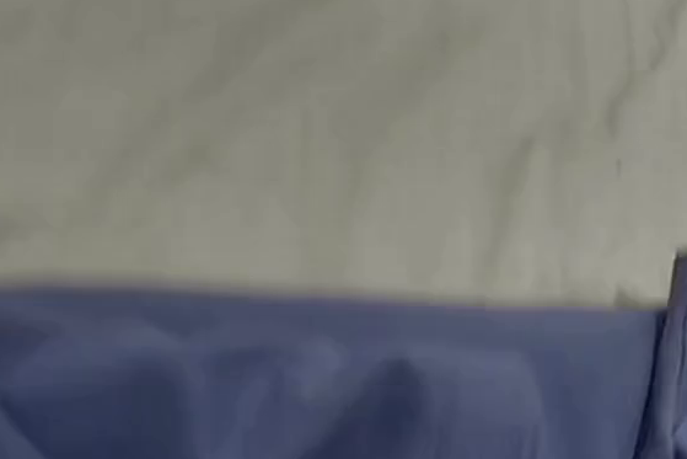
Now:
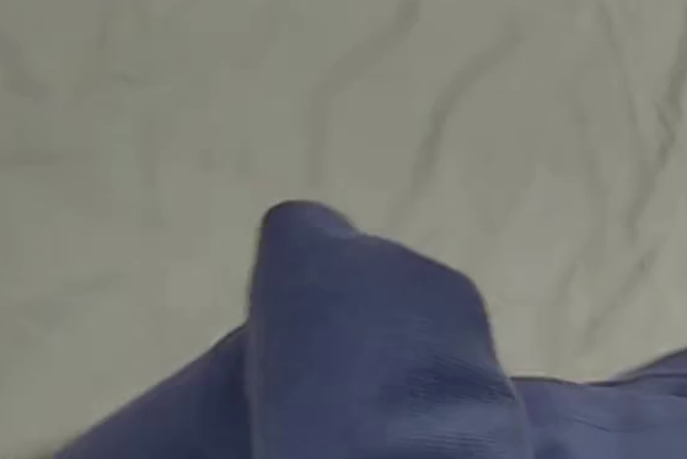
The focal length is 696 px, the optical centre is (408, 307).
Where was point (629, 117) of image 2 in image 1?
[625, 12]
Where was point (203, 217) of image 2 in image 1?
out of view
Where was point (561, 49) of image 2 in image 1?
out of view
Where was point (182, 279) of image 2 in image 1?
out of view
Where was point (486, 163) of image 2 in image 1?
out of view
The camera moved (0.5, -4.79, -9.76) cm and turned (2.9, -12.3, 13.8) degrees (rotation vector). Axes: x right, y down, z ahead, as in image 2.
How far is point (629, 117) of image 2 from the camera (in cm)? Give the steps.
Same point in image 1: (625, 12)
Lens distortion: too large to triangulate
Depth ≈ 40.0 cm
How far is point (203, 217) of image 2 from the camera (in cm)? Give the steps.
Same point in image 1: out of view, so can't triangulate
Depth ≈ 28.7 cm
